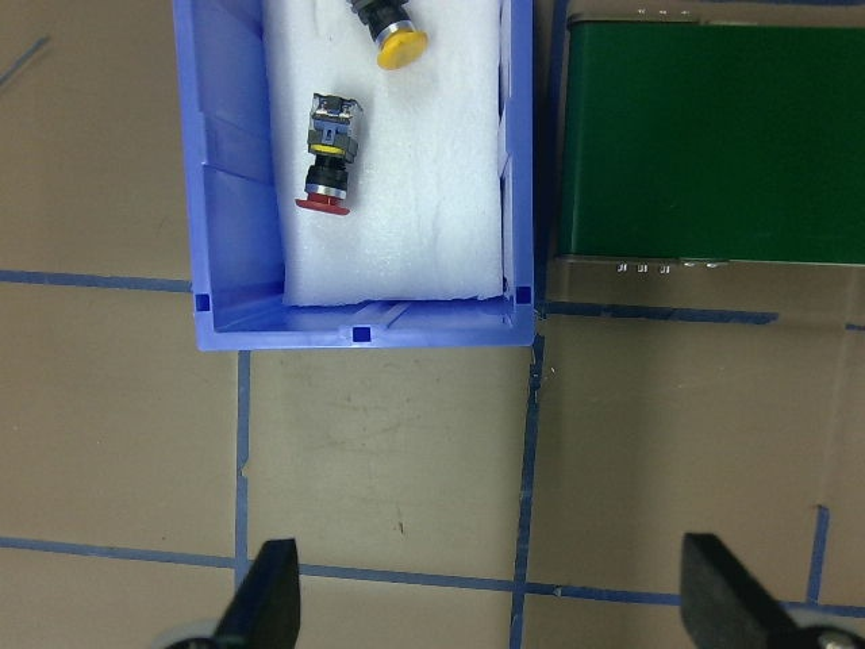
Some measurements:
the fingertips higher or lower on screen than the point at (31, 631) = higher
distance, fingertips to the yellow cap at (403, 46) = 367 millimetres
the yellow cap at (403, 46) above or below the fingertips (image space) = above
